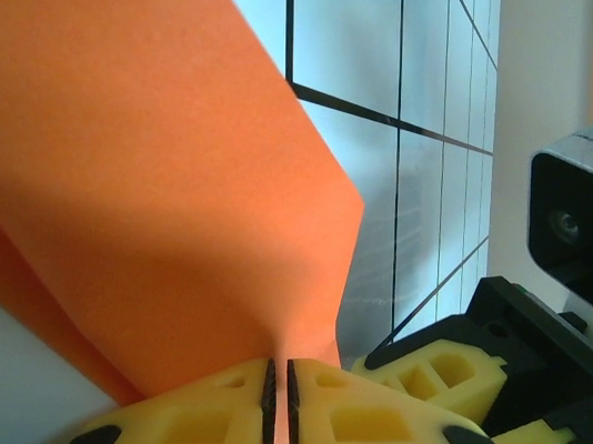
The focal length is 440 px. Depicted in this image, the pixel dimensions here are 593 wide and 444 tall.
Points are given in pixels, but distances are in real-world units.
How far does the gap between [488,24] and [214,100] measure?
0.461 m

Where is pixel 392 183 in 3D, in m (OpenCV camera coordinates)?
(0.043, -0.017, 0.200)

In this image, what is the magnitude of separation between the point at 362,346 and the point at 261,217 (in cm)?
11.5

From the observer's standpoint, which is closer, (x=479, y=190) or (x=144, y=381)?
(x=144, y=381)

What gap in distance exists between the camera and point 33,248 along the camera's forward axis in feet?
0.181

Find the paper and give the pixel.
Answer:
(143, 171)

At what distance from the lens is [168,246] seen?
0.069m

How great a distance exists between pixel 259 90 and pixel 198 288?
0.037 metres

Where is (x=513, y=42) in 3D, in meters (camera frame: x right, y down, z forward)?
(0.282, -0.233, 0.580)

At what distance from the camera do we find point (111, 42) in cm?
5.6

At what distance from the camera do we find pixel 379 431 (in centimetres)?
7.2

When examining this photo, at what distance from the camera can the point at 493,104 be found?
0.523 meters

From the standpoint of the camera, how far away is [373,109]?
173 millimetres

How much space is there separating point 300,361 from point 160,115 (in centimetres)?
5.3

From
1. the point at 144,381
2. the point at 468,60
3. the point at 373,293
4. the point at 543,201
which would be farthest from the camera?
the point at 468,60

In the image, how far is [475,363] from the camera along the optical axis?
0.432 feet

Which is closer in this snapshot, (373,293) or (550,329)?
(550,329)

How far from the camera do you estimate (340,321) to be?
0.516ft
